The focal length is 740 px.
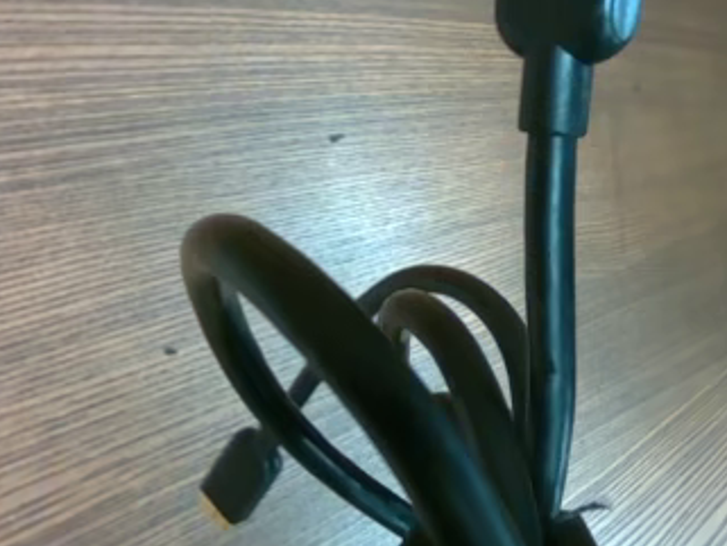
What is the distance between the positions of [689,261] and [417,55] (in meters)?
0.291

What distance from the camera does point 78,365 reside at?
0.245 m

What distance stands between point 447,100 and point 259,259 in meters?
0.286

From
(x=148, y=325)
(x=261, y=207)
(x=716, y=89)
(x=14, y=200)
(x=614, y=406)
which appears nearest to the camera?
(x=14, y=200)

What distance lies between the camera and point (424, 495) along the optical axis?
72 millimetres

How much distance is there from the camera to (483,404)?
89 mm

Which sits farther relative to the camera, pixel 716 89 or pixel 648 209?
pixel 716 89

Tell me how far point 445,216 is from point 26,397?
18.8cm

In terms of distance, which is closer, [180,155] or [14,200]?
[14,200]

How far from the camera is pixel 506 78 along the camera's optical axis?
37.8 cm

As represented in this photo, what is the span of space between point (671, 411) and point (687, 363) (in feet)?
0.133

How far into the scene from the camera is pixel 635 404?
0.459m

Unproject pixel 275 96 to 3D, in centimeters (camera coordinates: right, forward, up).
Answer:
(-3.2, 29.1, 6.7)

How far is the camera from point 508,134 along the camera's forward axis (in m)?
0.379

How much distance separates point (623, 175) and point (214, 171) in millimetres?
283

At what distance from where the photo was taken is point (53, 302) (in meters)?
0.241

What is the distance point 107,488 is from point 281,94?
0.497ft

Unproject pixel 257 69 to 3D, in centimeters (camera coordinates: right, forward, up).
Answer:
(-3.8, 28.6, 7.6)

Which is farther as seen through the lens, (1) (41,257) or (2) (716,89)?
(2) (716,89)

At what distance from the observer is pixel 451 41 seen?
352 millimetres

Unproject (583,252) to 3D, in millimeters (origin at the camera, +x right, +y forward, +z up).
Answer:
(130, 421, 12)

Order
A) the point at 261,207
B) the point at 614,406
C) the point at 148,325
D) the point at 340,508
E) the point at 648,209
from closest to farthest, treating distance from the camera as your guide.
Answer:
the point at 148,325 → the point at 261,207 → the point at 340,508 → the point at 614,406 → the point at 648,209

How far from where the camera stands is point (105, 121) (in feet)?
0.825
